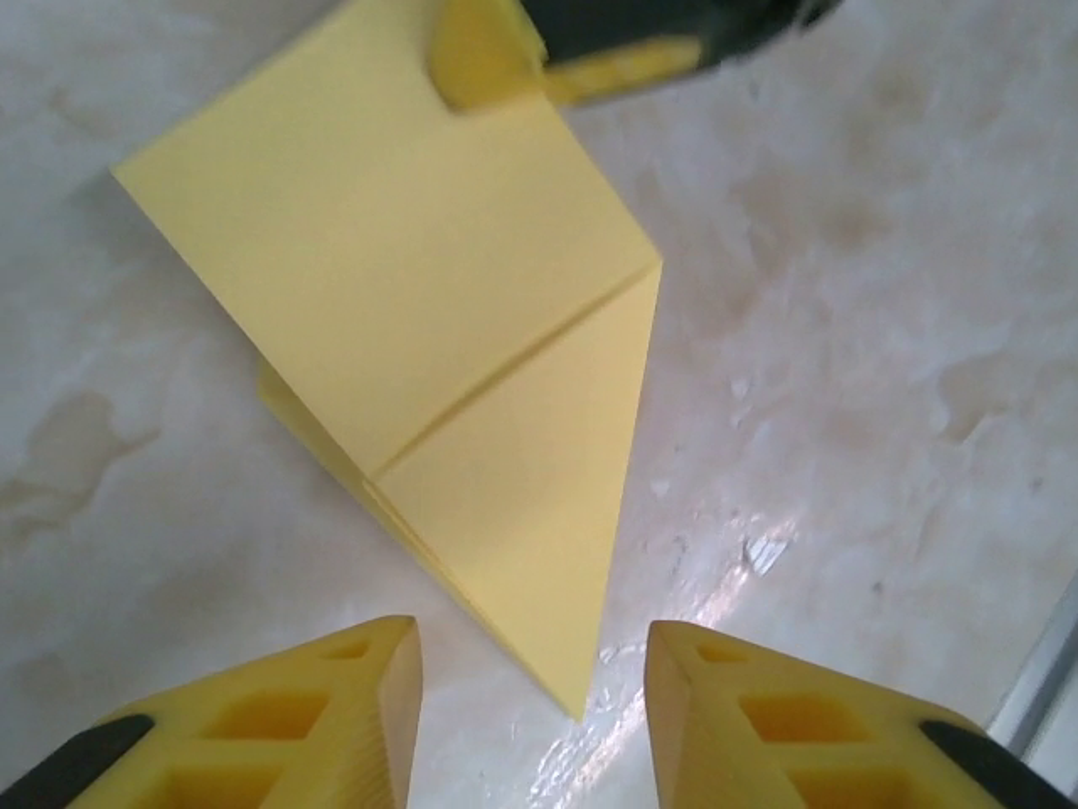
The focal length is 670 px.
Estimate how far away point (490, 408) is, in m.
0.17
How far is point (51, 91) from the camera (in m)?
0.20
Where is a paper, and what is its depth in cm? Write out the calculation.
Position in the image: (410, 253)
Edge pixels: (272, 61), (612, 536)
Size in the image = sqrt((612 - 272)^2 + (536 - 61)^2) = 584 px
Physical size: about 15.2 cm
Distance = focal length * physical size / size in the image = 670 * 15.2 / 584 = 17.4 cm
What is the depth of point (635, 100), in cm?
24.7
